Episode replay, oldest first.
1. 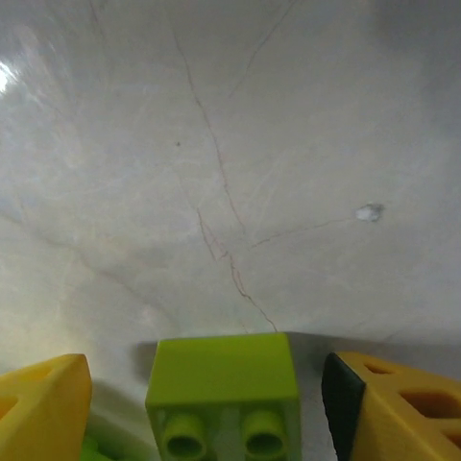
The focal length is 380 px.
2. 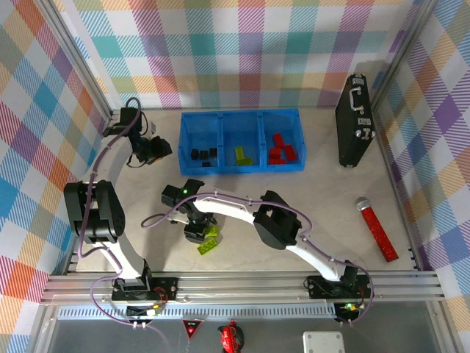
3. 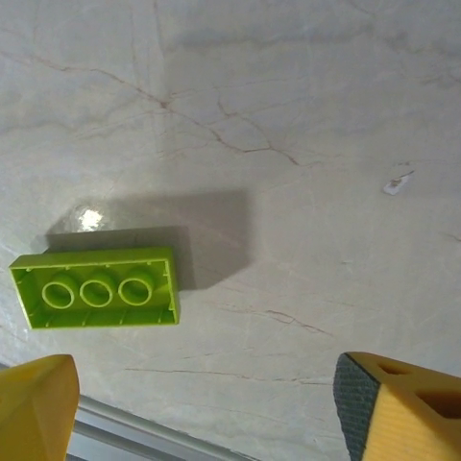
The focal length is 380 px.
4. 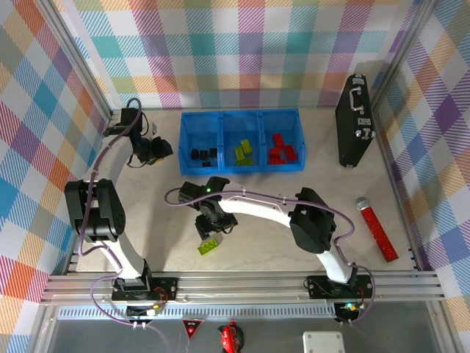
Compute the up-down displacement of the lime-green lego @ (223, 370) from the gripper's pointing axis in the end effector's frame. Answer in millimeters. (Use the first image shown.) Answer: Shift 9 mm up to line up.
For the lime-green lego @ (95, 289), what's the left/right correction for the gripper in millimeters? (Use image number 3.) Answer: Approximately 45 mm left.
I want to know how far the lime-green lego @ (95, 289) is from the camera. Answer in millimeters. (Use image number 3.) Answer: The camera is 156 mm from the lime-green lego @ (95, 289).
